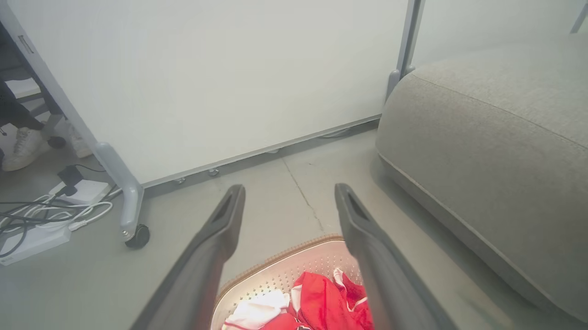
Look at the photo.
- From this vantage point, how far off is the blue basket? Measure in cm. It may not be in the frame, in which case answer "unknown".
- unknown
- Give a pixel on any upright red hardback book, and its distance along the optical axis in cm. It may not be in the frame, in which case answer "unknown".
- unknown
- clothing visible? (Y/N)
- Y
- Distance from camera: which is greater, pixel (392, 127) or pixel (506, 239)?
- Pixel (392, 127)
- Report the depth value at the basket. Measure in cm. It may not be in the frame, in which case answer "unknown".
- About 37.7 centimetres
